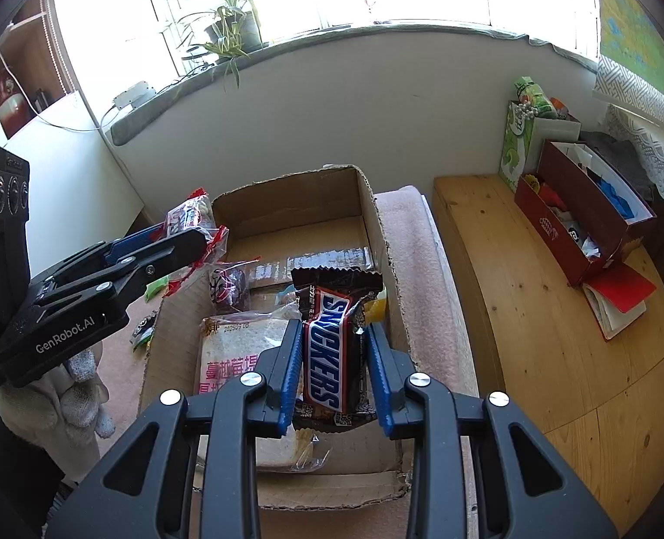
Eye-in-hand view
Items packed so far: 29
How far back from the lens is the wooden bench at pixel x=526, y=313 in cm?
Answer: ~41.0 cm
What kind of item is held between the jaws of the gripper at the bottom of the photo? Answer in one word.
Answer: Snickers
Is the distance from the camera to the spot at pixel x=125, y=109 greater than the distance to the spot at pixel x=319, y=198?
Answer: yes
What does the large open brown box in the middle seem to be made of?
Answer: It seems to be made of corrugated cardboard.
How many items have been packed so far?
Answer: 29 items
From where this photo was taken, how far away is the spot at pixel x=429, y=410 in cm?
Answer: ~6.4 cm
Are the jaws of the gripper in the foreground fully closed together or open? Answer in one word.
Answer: Open
